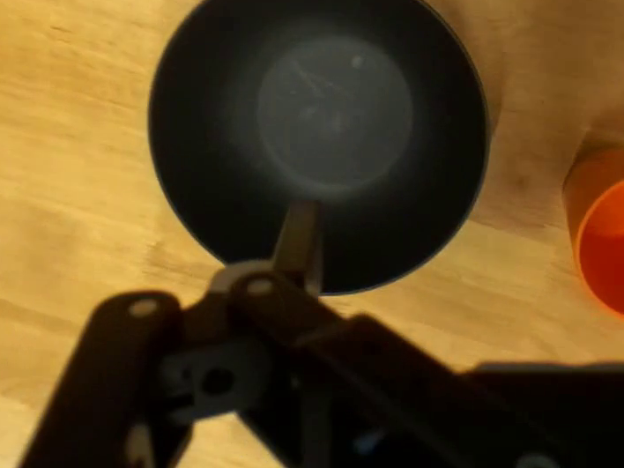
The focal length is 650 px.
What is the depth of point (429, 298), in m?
0.410
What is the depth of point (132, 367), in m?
0.092
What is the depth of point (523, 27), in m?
0.362
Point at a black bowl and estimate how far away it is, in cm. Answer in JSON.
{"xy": [317, 96], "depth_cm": 38.1}
